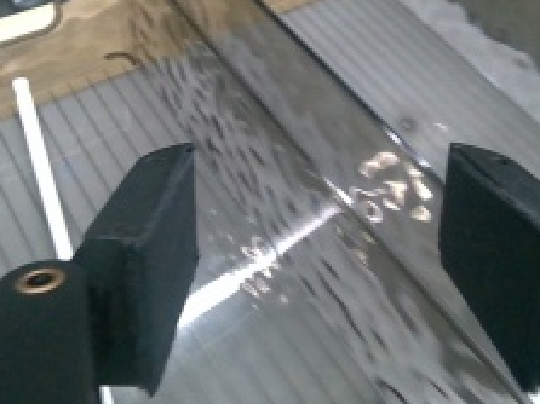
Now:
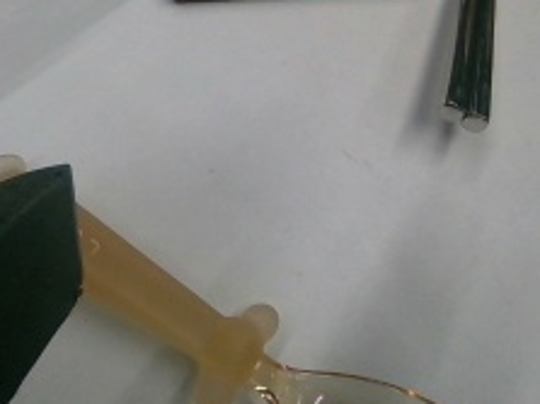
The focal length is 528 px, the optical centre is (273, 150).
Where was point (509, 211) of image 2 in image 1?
out of view
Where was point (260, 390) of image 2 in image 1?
out of view
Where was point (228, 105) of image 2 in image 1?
out of view
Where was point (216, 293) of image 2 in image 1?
out of view
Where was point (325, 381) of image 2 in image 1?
out of view
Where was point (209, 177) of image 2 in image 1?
out of view
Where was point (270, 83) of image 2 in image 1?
out of view
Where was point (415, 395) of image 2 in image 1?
out of view
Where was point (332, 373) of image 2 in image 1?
out of view
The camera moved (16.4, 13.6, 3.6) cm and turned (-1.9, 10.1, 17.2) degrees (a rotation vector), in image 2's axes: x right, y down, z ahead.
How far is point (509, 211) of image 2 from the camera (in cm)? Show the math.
Same point in image 1: out of view, so can't triangulate
Depth by eye ≈ 15.7 cm
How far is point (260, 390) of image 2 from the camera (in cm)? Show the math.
Same point in image 1: out of view, so can't triangulate
Depth by eye ≈ 11.5 cm
